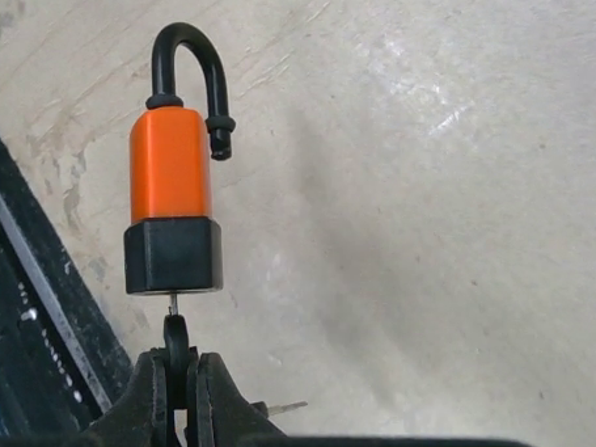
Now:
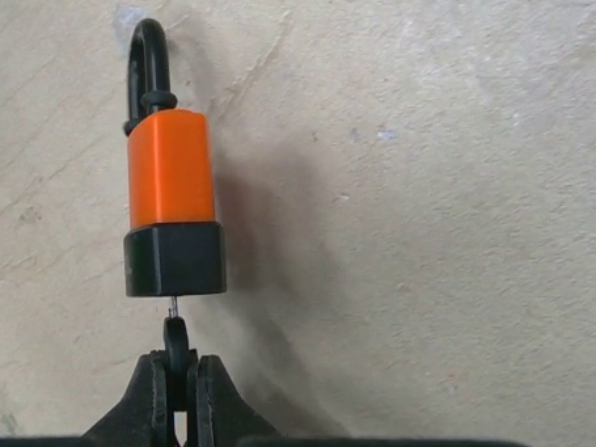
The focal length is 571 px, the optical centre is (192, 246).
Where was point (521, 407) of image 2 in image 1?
out of view
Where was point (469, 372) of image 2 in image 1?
[555, 133]
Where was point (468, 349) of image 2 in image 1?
[555, 115]
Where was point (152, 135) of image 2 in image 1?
moved
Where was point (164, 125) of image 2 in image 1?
moved
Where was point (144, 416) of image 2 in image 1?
on the gripper
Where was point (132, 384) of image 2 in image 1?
on the gripper
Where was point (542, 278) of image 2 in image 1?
out of view
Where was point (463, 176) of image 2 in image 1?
out of view
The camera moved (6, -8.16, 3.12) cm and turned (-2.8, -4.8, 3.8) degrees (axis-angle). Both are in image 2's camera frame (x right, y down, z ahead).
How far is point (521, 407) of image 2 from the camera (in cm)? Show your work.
Same point in image 1: out of view, so can't triangulate
Estimated depth: about 12.7 cm
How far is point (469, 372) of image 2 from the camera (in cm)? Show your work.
Same point in image 1: (555, 133)
Lens distortion: small
Without the rotation = (555, 133) rotated by (2.8, 4.8, -3.8) degrees = (621, 69)
Disparity in y = 69 - 372 = -303 px
Pixels from centre = 69 - 246 = -177 px
Depth = (focal length * move down - pixels from centre * move ahead) / disparity = (571 * (-8.16) - (-177) * 3.12) / (-303) = (-4659.36 - (-552.24)) / (-303) = -4107.12 / (-303) = 13.6 cm
